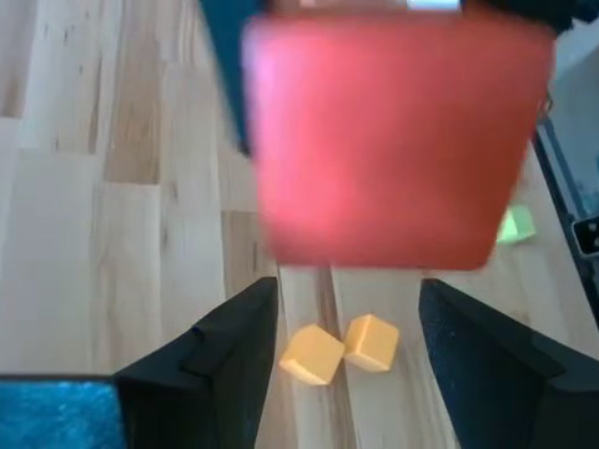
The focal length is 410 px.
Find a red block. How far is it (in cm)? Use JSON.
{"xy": [396, 95], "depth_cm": 4.3}
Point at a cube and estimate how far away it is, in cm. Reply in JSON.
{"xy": [373, 336], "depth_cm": 29.6}
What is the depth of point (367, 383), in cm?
31.3
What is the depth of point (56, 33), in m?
0.313
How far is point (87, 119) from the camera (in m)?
0.299
